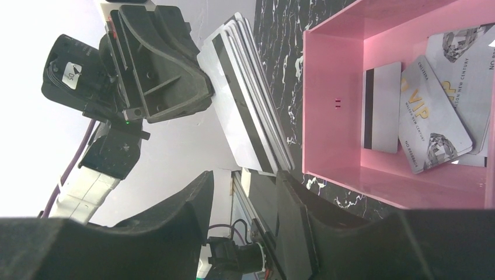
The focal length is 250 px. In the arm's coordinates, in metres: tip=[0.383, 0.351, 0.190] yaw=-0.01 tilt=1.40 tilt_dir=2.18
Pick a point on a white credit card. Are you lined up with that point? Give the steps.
White credit card: pixel (434, 137)
Spot straight below the gripper: (446, 169)
Gap right in the image ~ -0.001 m
Gap up in the image ~ 0.025 m
Image right, in the arm's axes = (cos(yaw), sin(yaw)) = (cos(-0.01), sin(-0.01)) = (1.000, -0.010)
Image up, in the arm's axes = (-sin(yaw), cos(yaw)) = (0.010, 1.000)
Move = gap right * image right + gap up * image up = -0.001 * (1.000, -0.010) + 0.025 * (0.010, 1.000) = (-0.001, 0.025) m
New position = tip + move = (0.383, 0.351) + (-0.001, 0.025) = (0.382, 0.376) m
Length of the move = sqrt((-0.001)**2 + 0.025**2) = 0.025 m
Lined up (within 0.02 m)? 0.025 >= 0.02, so no
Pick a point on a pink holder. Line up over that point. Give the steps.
Pink holder: pixel (373, 36)
Spot straight below the gripper: (446, 169)
Gap right in the image ~ -0.060 m
Gap up in the image ~ 0.135 m
Image right, in the arm's axes = (cos(yaw), sin(yaw)) = (cos(-0.01), sin(-0.01)) = (1.000, -0.010)
Image up, in the arm's axes = (-sin(yaw), cos(yaw)) = (0.010, 1.000)
Move = gap right * image right + gap up * image up = -0.060 * (1.000, -0.010) + 0.135 * (0.010, 1.000) = (-0.059, 0.136) m
New position = tip + move = (0.383, 0.351) + (-0.059, 0.136) = (0.324, 0.487) m
Length of the move = sqrt((-0.059)**2 + 0.136**2) = 0.148 m
Lined up before moving (within 0.02 m)? 0.148 >= 0.02, so no
